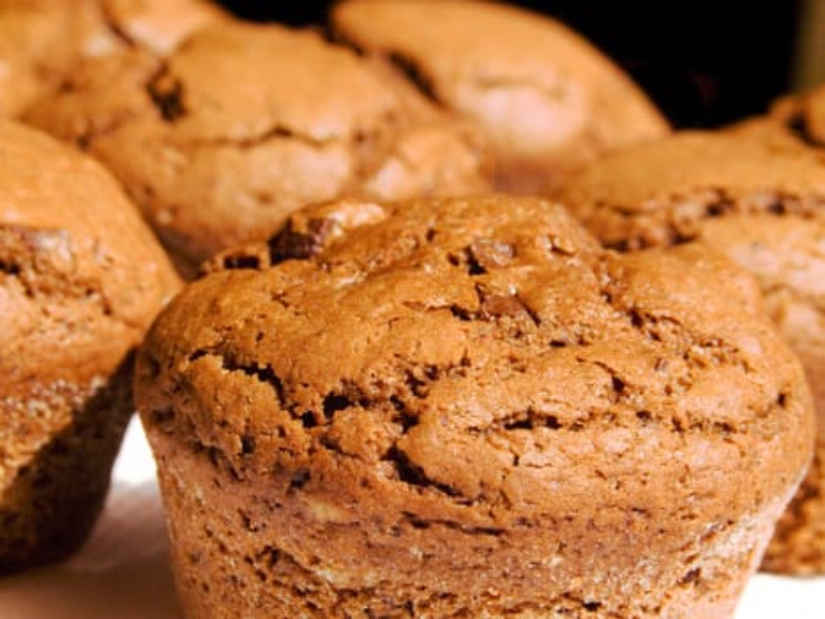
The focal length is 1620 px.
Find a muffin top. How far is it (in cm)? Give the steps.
Position in the image: (481, 372)
Endpoints: (147, 340), (804, 404)
Size in the image = √((804 - 147)² + (404 - 340)²) = 660 px
Real size ≈ 7.5 cm
Depth = focal length · real size / size in the image = 1620 · 7.5 / 660 = 18.4 cm
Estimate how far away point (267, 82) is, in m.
0.26
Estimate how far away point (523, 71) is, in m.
0.28
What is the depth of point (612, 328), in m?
0.19
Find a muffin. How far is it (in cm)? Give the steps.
Position in the image: (258, 133)
Endpoints: (29, 119), (477, 144)
Size in the image = √((477 - 29)² + (144 - 119)²) = 449 px
Real size ≈ 7.2 cm
Depth = focal length · real size / size in the image = 1620 · 7.2 / 449 = 26.0 cm
